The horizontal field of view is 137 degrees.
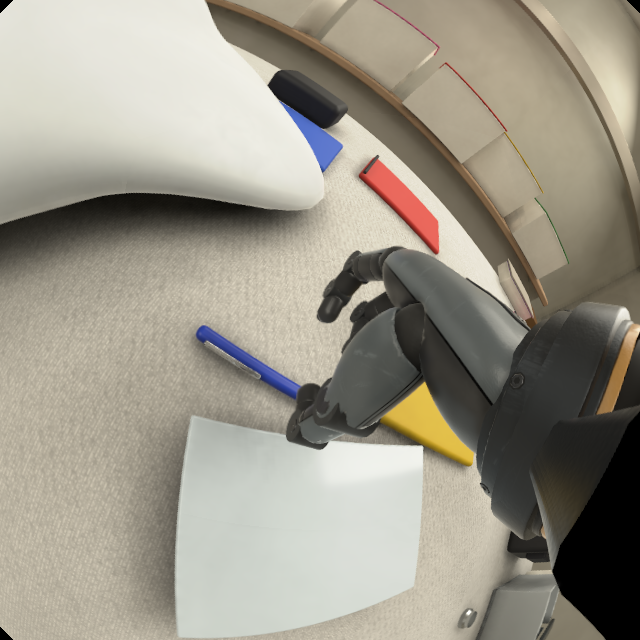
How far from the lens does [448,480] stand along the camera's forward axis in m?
0.295

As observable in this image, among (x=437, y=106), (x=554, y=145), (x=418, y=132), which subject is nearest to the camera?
(x=437, y=106)

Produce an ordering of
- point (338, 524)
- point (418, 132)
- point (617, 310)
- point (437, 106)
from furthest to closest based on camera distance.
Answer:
point (418, 132) > point (437, 106) > point (338, 524) > point (617, 310)

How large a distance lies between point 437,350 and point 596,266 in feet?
9.676

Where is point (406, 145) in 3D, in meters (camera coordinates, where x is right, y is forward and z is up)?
(0.402, 1.013, 0.811)

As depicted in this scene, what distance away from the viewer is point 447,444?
0.298 meters

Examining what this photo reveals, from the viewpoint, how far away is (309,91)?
41.6cm

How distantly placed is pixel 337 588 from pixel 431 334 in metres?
0.210

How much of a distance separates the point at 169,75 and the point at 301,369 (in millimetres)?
275

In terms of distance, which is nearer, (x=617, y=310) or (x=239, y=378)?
(x=617, y=310)

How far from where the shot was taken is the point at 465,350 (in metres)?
0.060

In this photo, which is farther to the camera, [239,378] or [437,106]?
[437,106]

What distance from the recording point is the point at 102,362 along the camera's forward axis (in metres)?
0.141

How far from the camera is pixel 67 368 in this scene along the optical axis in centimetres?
12.3

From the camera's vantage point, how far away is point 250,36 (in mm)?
719

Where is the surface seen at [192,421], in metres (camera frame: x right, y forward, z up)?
(-0.075, 0.137, -0.060)

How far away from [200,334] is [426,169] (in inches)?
50.98

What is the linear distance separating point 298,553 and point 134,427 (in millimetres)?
140

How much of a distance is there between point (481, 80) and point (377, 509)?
2.111m

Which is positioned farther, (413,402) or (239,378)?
(413,402)

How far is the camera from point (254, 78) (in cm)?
23.8

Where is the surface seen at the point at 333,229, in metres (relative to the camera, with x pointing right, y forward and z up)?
(0.018, 0.349, 0.123)

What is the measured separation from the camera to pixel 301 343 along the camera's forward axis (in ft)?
0.813
